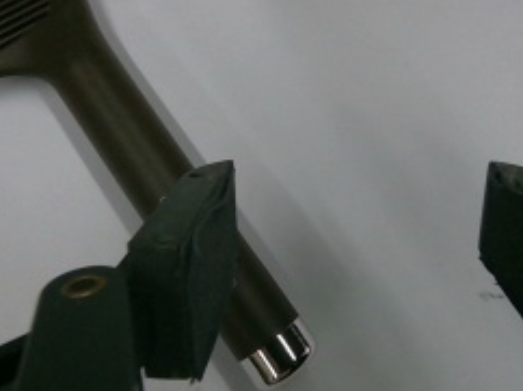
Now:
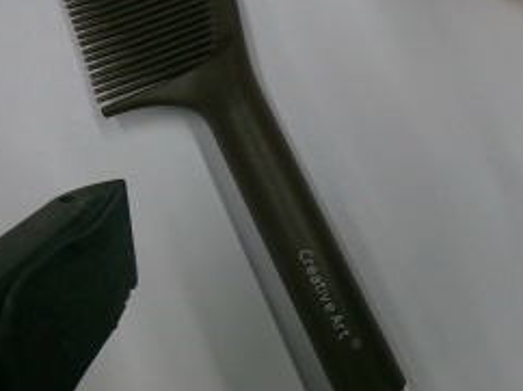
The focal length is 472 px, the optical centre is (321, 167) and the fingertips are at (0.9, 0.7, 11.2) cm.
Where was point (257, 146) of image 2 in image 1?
[104, 98]
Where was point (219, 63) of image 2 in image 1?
[55, 22]
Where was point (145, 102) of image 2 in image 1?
out of view
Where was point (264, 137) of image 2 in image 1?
[111, 87]
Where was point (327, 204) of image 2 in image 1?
[202, 153]
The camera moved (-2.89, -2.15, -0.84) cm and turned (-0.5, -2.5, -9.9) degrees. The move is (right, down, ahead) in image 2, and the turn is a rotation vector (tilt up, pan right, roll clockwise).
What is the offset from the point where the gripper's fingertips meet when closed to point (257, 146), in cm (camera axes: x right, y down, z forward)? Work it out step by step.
Same point in image 1: (104, 98)
Lens distortion: small
With the camera's turn undone = (104, 98) rotated by (0.5, 2.5, 9.9) degrees = (143, 61)
Parallax in x = 143 − 257 = -114 px
Pixels from centre = 143 − 321 = -178 px
Depth = (focal length × move right − pixels from centre × move ahead) / parallax = (472 × (-2.89) − (-178) × (-0.84)) / (-114) = (-1364.08 − 149.52) / (-114) = -1513.6 / (-114) = 13.3 cm
Right of the camera = (x − centre x) × depth / focal length = (257 − 321) × 13.3 / 472 = -1.8 cm
Down from the camera = (y − centre y) × depth / focal length = (146 − 167) × 13.3 / 472 = -0.6 cm
From the fingertips = (right, down, depth) − fingertips = (-1.8, -0.6, 13.3) − (0.9, 0.7, 11.2) = (-2.7, -1.3, 2.1) cm
Would closing now pinch that exact spot? no
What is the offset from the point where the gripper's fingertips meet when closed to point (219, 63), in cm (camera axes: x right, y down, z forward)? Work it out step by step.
Same point in image 1: (55, 22)
Lens distortion: small
With the camera's turn undone = (55, 22) rotated by (0.5, 2.5, 9.9) degrees = (109, -20)
Parallax in x = 109 − 219 = -110 px
Pixels from centre = 109 − 321 = -212 px
Depth = (focal length × move right − pixels from centre × move ahead) / parallax = (472 × (-2.89) − (-212) × (-0.84)) / (-110) = (-1364.08 − 178.08) / (-110) = -1542.16 / (-110) = 14.0 cm
Right of the camera = (x − centre x) × depth / focal length = (219 − 321) × 14.0 / 472 = -3.0 cm
Down from the camera = (y − centre y) × depth / focal length = (63 − 167) × 14.0 / 472 = -3.1 cm
From the fingertips = (right, down, depth) − fingertips = (-3.0, -3.1, 14.0) − (0.9, 0.7, 11.2) = (-3.9, -3.8, 2.8) cm
Would closing now pinch that exact spot? no
